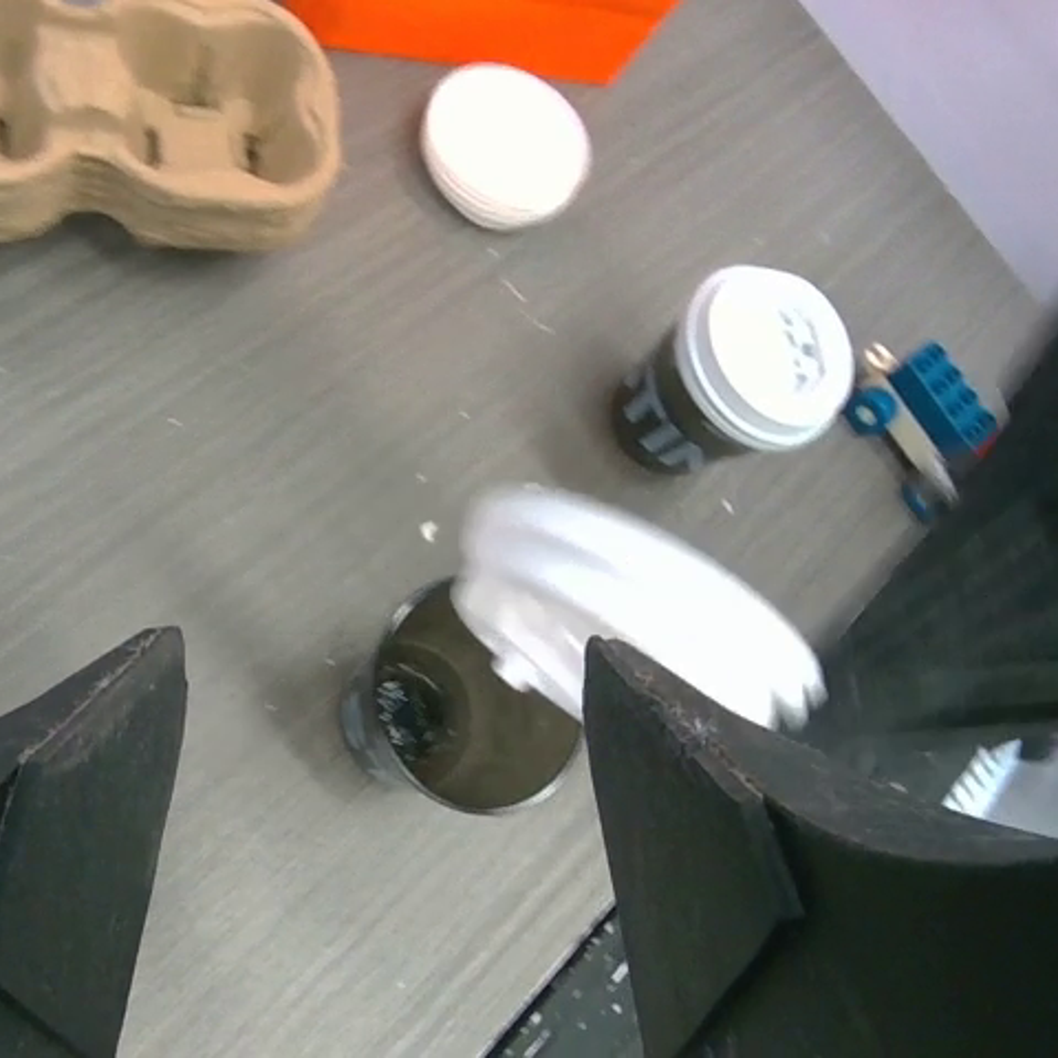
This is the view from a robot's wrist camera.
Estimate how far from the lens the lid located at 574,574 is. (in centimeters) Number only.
19.9
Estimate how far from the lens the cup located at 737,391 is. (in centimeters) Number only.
42.5
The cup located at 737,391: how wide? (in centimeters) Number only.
11.1
